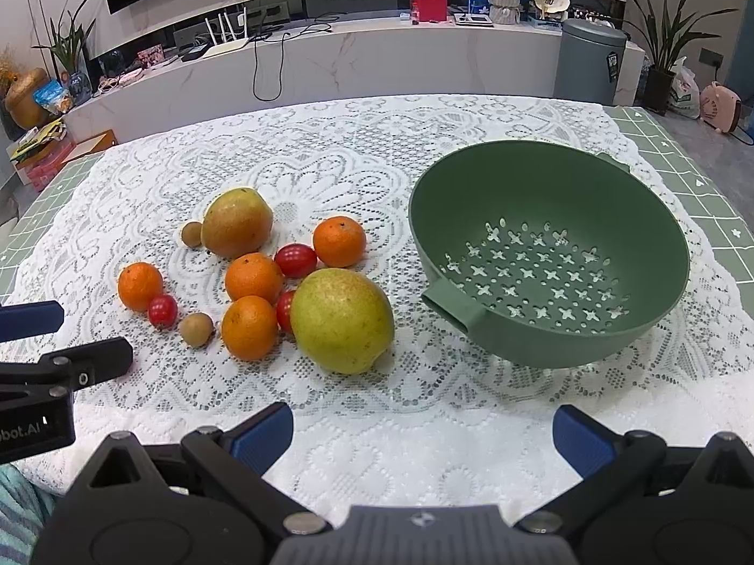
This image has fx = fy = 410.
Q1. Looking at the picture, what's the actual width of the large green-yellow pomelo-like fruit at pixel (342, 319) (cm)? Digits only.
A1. 6.7

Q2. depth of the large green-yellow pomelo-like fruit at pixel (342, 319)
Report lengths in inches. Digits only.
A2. 9.3

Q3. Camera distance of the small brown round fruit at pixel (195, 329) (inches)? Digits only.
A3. 10.9

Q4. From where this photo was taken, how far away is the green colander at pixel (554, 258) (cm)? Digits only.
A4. 34.0

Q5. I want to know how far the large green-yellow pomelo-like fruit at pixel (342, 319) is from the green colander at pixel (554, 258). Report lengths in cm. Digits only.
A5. 20.0

